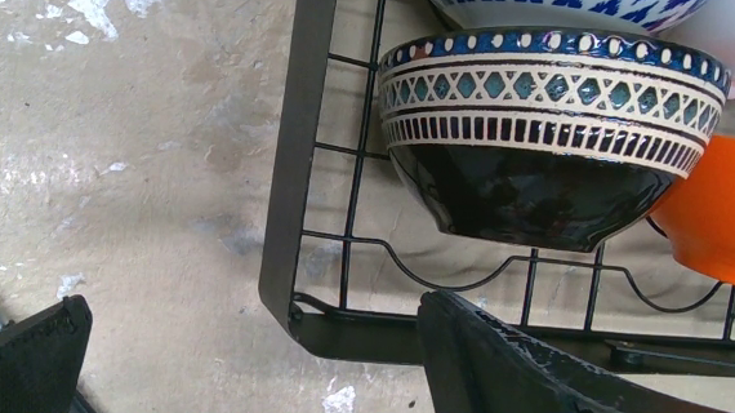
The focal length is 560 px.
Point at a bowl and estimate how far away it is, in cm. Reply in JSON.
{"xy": [551, 121], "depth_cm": 14.6}
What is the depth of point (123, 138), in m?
0.225
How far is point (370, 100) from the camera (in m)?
0.249
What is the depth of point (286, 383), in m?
0.251
